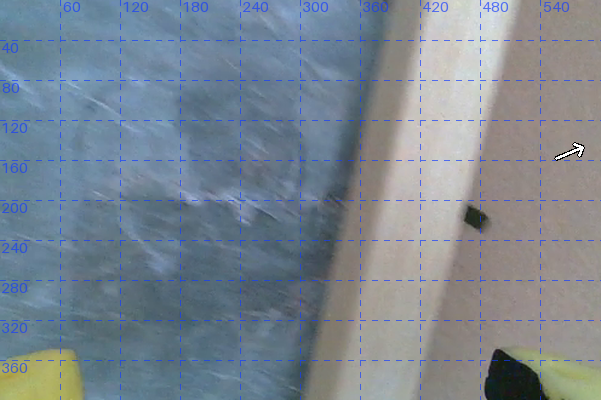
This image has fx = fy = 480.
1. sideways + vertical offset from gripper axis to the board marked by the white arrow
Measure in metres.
0.081 m to the right / 0.029 m up.
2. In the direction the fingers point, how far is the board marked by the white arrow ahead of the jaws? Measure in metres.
0.052 m.
